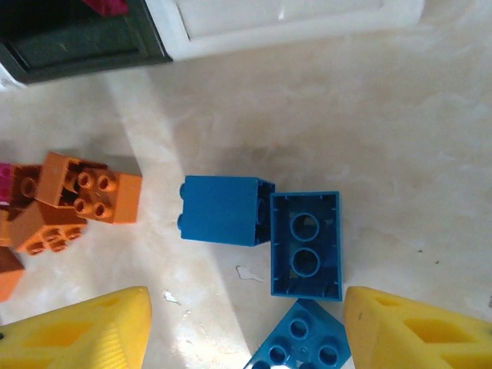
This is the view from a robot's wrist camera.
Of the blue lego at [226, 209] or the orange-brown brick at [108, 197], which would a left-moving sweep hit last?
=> the orange-brown brick
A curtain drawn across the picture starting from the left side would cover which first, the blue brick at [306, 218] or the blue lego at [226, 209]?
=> the blue lego
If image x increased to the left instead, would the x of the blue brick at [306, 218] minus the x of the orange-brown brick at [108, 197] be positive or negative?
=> negative
